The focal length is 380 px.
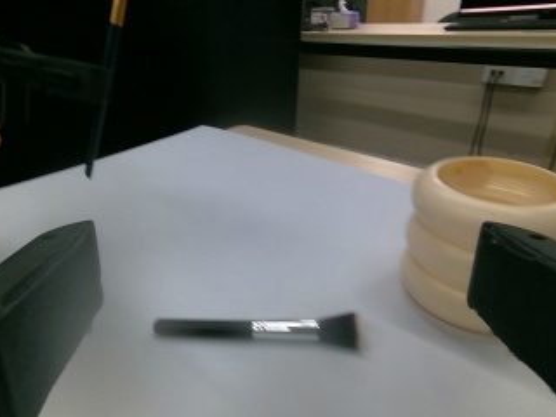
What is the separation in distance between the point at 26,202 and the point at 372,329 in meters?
0.440

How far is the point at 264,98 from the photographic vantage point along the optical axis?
1.379 m

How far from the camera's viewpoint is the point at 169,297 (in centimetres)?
30.8

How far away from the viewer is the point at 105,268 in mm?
342

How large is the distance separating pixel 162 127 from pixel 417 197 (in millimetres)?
939

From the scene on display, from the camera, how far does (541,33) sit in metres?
1.227

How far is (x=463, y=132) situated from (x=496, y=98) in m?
0.157

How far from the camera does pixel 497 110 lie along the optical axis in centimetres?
137.8

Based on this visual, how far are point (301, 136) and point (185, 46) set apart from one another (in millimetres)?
959

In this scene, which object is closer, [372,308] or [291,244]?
[372,308]

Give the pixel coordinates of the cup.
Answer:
(492,216)

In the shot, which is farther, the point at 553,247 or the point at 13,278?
the point at 553,247

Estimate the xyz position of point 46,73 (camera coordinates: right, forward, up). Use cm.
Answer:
(-15.0, 23.2, 8.7)

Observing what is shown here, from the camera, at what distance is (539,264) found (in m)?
0.074

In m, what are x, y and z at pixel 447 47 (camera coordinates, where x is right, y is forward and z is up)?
(0.458, 1.056, 0.437)

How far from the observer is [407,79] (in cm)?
151.5

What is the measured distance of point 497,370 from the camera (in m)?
0.249

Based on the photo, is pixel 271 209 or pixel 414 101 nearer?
pixel 271 209
